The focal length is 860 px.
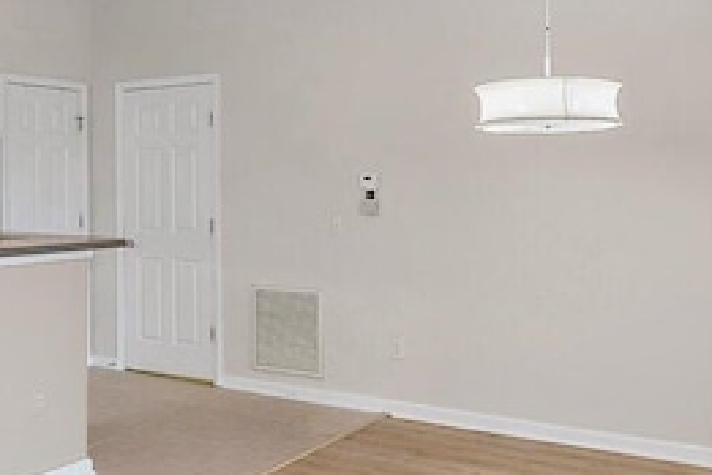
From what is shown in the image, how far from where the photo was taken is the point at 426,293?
4.93 meters

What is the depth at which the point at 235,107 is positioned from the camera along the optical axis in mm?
5588

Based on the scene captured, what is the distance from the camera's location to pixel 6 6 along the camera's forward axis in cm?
571

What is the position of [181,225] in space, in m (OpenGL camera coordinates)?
(-1.21, 0.09, -5.93)

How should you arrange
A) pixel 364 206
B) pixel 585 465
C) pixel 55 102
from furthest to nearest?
pixel 55 102 > pixel 364 206 > pixel 585 465

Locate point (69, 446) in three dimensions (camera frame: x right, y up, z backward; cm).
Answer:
(-130, -94, -392)

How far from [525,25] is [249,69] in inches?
73.8

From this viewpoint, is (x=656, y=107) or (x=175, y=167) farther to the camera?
(x=175, y=167)

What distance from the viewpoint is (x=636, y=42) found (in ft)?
13.8

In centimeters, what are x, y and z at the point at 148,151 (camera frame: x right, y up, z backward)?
(-146, 61, -605)

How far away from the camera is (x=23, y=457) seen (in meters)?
3.71

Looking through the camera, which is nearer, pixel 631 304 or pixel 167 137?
pixel 631 304

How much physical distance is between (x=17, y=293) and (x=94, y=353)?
9.60 feet

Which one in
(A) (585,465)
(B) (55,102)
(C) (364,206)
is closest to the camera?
(A) (585,465)

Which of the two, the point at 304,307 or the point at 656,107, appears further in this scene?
the point at 304,307

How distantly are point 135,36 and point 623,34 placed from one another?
11.3ft

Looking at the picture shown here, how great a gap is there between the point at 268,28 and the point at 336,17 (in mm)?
517

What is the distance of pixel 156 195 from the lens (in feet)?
19.8

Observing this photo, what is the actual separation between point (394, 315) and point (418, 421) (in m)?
0.62

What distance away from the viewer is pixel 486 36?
4623 mm

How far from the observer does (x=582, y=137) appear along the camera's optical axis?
439cm

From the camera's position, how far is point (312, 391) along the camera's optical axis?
17.7 feet

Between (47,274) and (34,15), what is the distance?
282 cm
